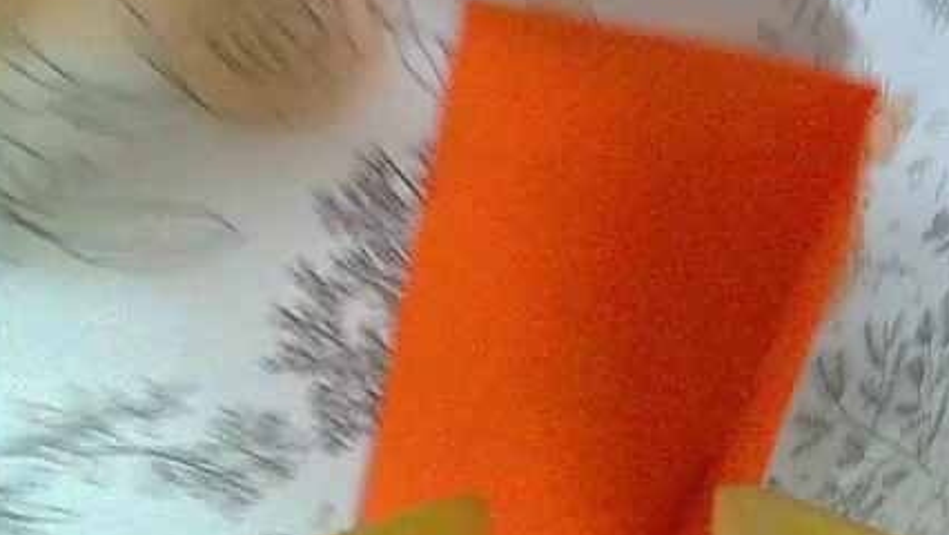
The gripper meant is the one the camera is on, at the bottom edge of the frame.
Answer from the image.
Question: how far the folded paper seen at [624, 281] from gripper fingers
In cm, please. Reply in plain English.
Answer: The distance from the fingertips to the folded paper seen at [624, 281] is 6.9 centimetres.

